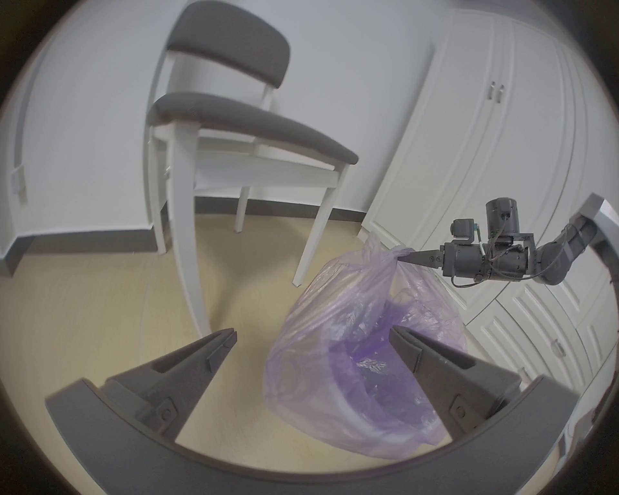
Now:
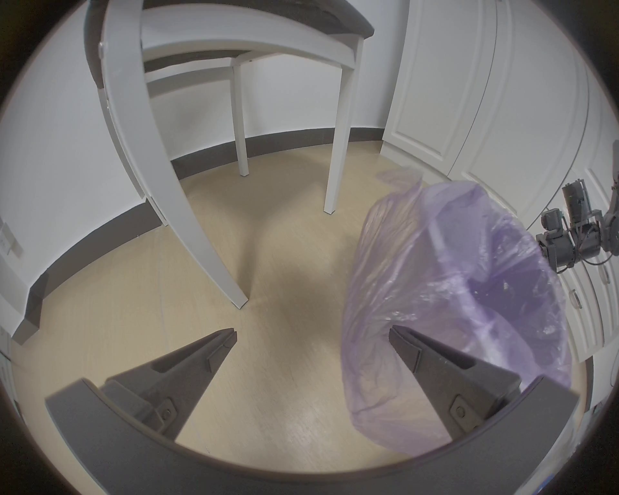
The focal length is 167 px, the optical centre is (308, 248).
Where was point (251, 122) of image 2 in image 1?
[257, 187]
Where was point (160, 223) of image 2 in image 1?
[156, 250]
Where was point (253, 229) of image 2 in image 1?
[232, 283]
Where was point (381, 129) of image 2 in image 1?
[363, 214]
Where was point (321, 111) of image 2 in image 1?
[316, 191]
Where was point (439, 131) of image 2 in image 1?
[407, 228]
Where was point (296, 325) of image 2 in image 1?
[245, 368]
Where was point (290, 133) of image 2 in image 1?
[285, 204]
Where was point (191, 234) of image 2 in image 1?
[194, 290]
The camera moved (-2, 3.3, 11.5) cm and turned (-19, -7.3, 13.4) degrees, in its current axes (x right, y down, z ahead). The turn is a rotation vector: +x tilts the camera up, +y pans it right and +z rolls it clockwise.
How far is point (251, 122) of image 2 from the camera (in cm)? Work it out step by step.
In image 1: (257, 187)
Lens distortion: too large to triangulate
Estimated depth ~ 58.2 cm
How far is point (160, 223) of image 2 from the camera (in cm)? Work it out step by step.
In image 1: (156, 250)
Lens distortion: too large to triangulate
Estimated depth ~ 39.8 cm
